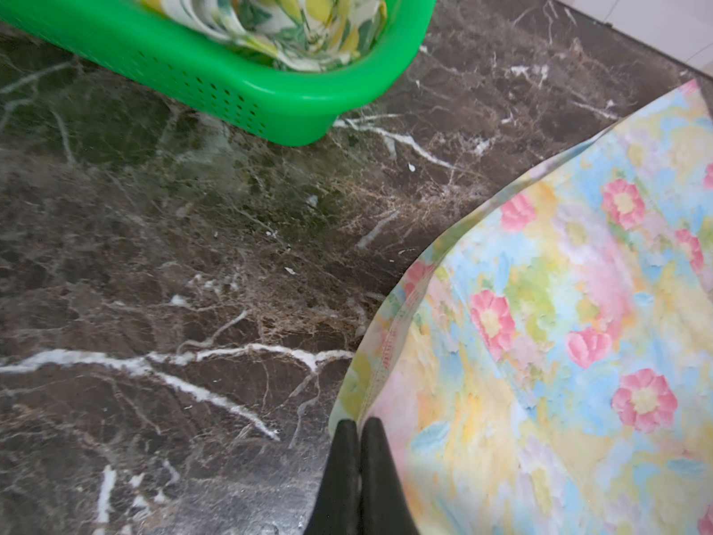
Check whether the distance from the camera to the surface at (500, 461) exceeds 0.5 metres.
nope
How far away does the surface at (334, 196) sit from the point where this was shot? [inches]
8.6 inches
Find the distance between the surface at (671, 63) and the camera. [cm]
32.6 centimetres
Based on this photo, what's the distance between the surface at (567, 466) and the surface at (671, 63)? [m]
0.409 metres
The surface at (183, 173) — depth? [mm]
198 millimetres
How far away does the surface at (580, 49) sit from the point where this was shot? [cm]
29.9 centimetres
